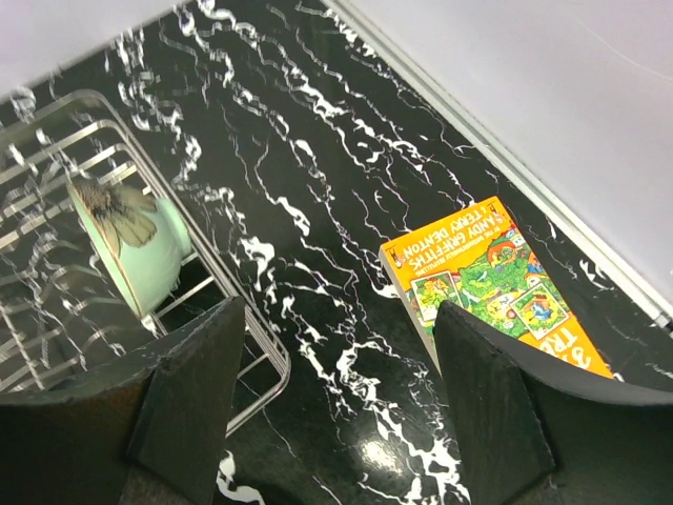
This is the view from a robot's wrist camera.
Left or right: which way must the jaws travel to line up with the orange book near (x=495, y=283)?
Easy: right.
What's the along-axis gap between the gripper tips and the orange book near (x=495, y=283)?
144 mm more.
